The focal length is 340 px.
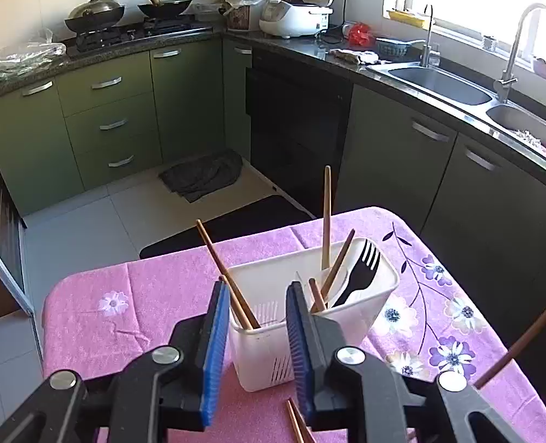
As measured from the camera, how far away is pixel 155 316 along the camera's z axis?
1.310ft

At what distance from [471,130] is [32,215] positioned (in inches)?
78.67

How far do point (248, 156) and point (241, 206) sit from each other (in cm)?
31.9

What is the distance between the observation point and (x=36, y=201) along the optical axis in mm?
1421

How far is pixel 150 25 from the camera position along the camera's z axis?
1.478m

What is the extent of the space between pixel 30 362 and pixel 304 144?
1410 millimetres

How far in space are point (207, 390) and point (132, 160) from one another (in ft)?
5.877

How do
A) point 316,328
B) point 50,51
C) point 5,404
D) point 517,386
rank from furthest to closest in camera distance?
point 50,51
point 5,404
point 517,386
point 316,328

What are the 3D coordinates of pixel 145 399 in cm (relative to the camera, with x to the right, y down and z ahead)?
(-2.8, 4.0, 6.3)

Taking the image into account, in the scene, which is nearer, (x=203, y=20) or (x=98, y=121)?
(x=98, y=121)

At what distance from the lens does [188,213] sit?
1638 millimetres

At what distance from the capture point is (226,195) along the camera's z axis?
1.752 m

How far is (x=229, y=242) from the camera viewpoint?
1.667 feet

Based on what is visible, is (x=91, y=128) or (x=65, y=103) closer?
(x=65, y=103)

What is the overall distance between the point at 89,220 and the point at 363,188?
1.332 m

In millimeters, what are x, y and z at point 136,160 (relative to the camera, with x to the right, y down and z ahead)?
(-735, -330, 1683)

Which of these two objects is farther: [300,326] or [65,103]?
[65,103]

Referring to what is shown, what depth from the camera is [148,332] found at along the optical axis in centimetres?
38.1

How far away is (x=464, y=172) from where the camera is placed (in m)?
0.820

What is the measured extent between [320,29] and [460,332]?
4.672ft

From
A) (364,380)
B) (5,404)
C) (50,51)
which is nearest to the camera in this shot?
(364,380)

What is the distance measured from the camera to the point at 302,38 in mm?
1363

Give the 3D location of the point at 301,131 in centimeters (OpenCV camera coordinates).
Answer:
(11.9, -36.7, 132.8)
